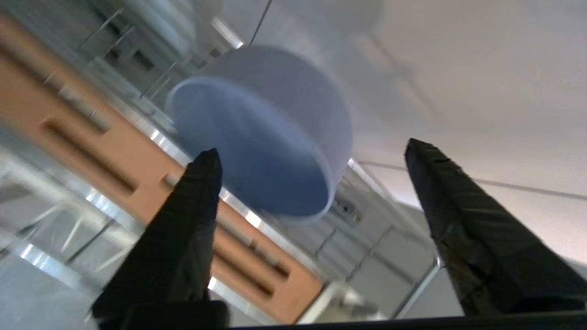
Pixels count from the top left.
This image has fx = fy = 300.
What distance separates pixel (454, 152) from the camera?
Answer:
The depth is 32.5 cm.
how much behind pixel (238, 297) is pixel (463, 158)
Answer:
by 10.6 cm
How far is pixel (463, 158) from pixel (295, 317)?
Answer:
Looks like 24.2 cm.
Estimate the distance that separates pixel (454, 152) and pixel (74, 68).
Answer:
They're about 35.0 cm apart.
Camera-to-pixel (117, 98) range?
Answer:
Approximately 20.0 cm.
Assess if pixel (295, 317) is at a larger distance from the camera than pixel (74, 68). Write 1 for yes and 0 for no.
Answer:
1
